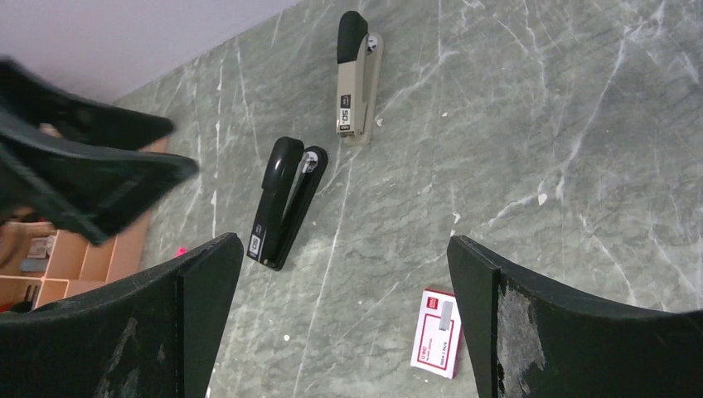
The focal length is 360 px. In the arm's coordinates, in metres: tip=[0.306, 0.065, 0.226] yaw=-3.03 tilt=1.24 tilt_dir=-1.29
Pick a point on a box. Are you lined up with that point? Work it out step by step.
Box: pixel (438, 332)
Spot straight below the gripper: (454, 286)
Error right in the image ≈ -0.015 m
Error up in the image ≈ -0.041 m
Image right, in the arm's axes = (cos(yaw), sin(yaw)) = (cos(-3.03), sin(-3.03)) = (-0.994, -0.111)
Image up, in the arm's axes = (-sin(yaw), cos(yaw)) = (0.111, -0.994)
Move = error right * image right + error up * image up = -0.015 * (-0.994, -0.111) + (-0.041) * (0.111, -0.994) = (0.010, 0.042) m
Goal = tip + move = (0.306, 0.065) + (0.010, 0.042) = (0.316, 0.107) m
Length of the move = sqrt(0.010^2 + 0.042^2) = 0.043 m
Lined up (within 0.02 m)? 0.043 >= 0.02, so no
